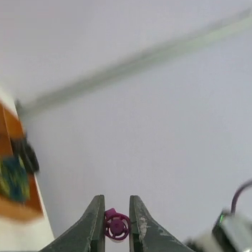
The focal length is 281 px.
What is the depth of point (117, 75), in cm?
89.9
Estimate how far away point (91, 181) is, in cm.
83.6
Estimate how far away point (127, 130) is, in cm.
85.7
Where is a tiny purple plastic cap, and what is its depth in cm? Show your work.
Position in the image: (117, 225)
Edge pixels: (117, 212), (117, 240)
Apparent size = 240 - 212 = 28 px
Real size ≈ 1.2 cm
Depth = focal length · real size / apparent size = 281 · 1.2 / 28 = 12.0 cm
